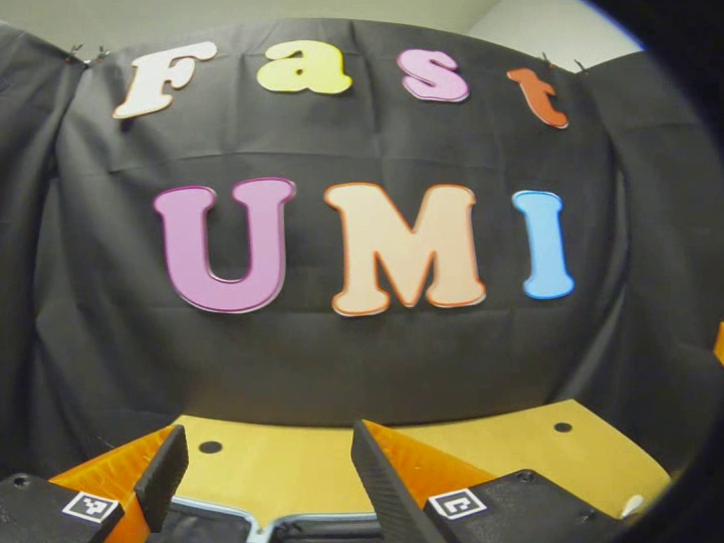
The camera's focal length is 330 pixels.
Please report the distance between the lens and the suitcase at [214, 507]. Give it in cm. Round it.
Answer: About 29 centimeters.
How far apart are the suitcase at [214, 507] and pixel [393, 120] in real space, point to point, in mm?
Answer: About 904 millimeters.
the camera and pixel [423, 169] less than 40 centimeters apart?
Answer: No.
